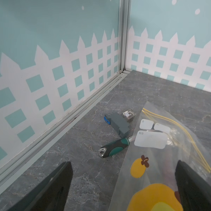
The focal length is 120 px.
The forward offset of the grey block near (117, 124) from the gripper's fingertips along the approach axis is 15.4 centimetres.
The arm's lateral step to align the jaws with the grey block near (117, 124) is 1.2 centimetres left.
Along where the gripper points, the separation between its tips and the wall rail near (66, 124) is 18.3 centimetres.
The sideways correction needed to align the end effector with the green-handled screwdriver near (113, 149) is 1.8 centimetres left.
